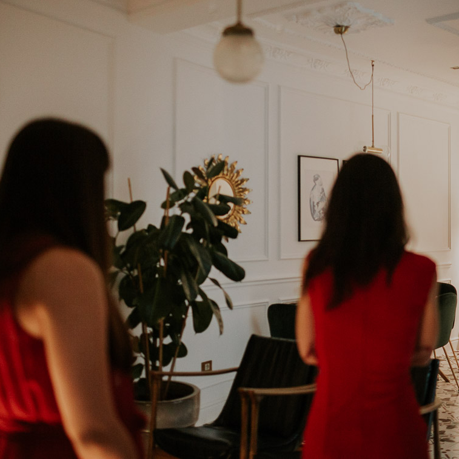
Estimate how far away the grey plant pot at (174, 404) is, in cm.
324.8
